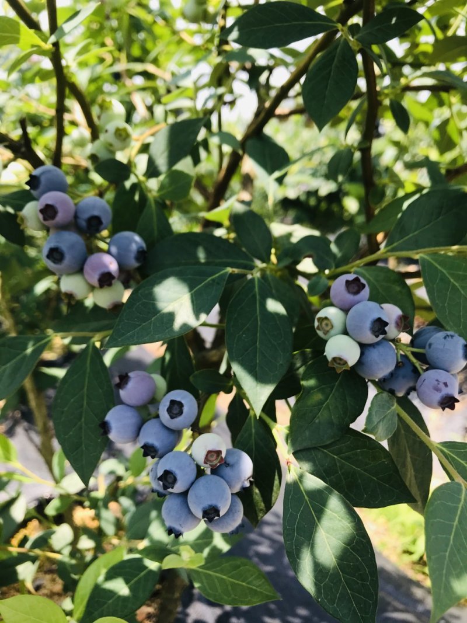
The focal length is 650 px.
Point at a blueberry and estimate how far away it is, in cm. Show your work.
Pixel: (209, 498)
Opposite edges: (204, 518), (215, 476)
Size in pixels = √((215 − 204)² + (518 − 476)²) = 43 px
Physical size ≈ 1.5 cm
Distance from the camera = focal length × physical size / size in pixels = 650 × 1.5 / 43 = 22.7 cm
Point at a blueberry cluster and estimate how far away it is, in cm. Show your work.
Pixel: (177, 464)
Opposite edges: (120, 375), (237, 530)
Size in pixels = √((237 − 120)² + (530 − 375)²) = 194 px
Physical size ≈ 6.7 cm
Distance from the camera = focal length × physical size / size in pixels = 650 × 6.7 / 194 = 22.4 cm
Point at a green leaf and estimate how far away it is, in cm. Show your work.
Pixel: (83, 410)
Opposite edges: (83, 481), (90, 342)
Size in pixels = √((90 − 83)² + (481 − 342)²) = 139 px
Physical size ≈ 5.6 cm
Distance from the camera = focal length × physical size / size in pixels = 650 × 5.6 / 139 = 26.2 cm
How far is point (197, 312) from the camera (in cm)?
23.3
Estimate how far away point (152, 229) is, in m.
0.297
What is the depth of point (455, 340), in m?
0.229
